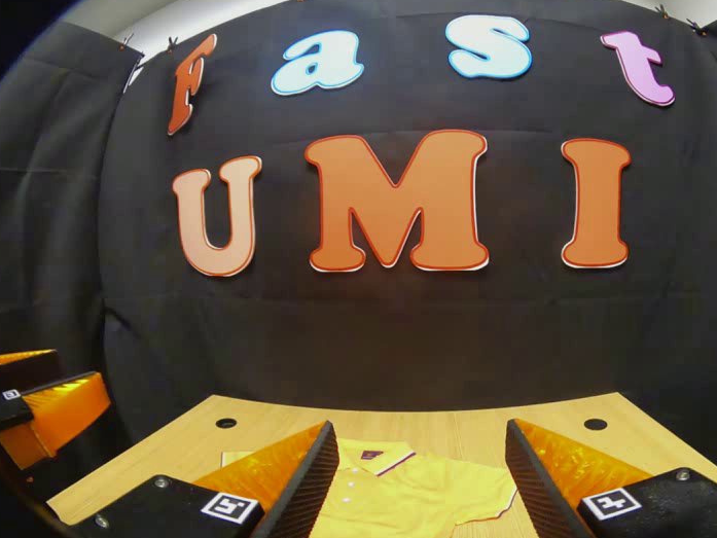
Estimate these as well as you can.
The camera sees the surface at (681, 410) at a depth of 50.2 centimetres.
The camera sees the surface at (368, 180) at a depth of 61.9 centimetres.
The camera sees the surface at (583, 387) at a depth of 60.0 centimetres.
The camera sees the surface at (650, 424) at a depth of 38.7 centimetres.
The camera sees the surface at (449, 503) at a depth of 34.7 centimetres.
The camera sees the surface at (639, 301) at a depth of 53.3 centimetres.
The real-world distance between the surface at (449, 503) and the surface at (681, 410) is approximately 79.2 centimetres.
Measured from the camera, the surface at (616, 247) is 52.7 centimetres away.
